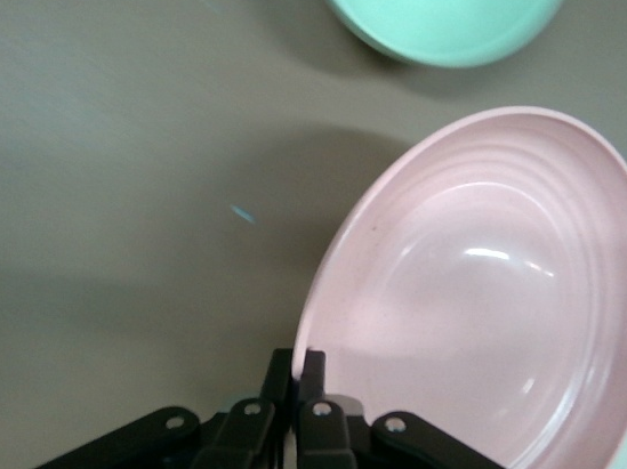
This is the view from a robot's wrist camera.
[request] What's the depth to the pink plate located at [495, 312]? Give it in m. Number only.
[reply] 0.195
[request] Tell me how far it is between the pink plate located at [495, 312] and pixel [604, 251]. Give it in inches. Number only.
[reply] 2.3
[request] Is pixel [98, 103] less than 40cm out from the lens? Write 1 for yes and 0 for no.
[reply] 1
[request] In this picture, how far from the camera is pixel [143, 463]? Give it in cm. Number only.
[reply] 10.2
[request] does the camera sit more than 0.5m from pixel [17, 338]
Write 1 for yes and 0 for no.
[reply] 0
